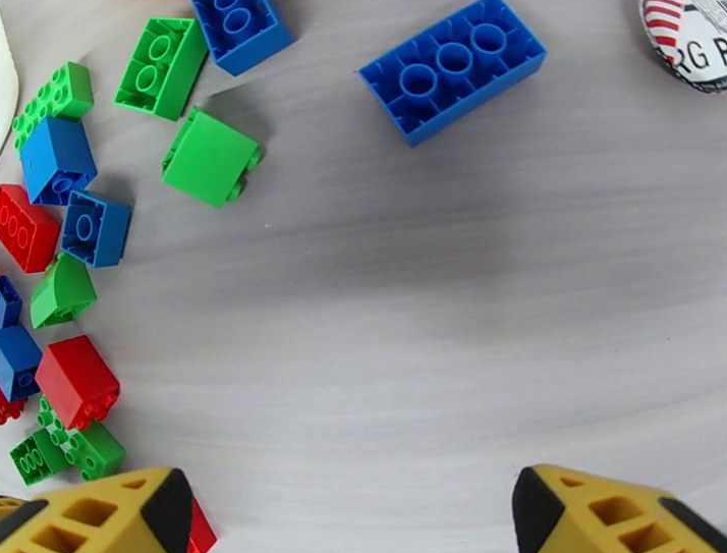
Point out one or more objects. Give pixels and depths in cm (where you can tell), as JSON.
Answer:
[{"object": "grey wood-grain tabletop", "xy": [413, 325], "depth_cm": 16.5}, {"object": "red brick", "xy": [200, 531]}]

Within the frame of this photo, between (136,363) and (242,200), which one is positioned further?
(136,363)

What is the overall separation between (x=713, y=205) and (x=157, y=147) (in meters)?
0.26

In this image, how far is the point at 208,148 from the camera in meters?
0.15

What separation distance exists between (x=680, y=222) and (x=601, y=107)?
0.06m

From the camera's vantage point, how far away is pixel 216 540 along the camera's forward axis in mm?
198

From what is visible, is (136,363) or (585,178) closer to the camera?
(585,178)

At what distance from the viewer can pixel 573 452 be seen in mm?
155

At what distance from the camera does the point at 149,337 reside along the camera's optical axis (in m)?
0.19

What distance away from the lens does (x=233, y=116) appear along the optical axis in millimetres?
174

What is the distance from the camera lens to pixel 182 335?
18.8 cm

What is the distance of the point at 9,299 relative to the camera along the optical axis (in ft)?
0.70

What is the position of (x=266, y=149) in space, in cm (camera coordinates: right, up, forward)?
(-4.1, 5.4, 17.2)

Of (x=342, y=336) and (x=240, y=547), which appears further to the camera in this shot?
(x=240, y=547)

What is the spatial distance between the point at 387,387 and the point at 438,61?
12.6 centimetres

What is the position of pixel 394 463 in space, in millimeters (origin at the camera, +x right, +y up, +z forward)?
(13, -80, 172)

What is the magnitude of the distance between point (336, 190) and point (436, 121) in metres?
0.05

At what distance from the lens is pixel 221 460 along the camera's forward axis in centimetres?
19.0
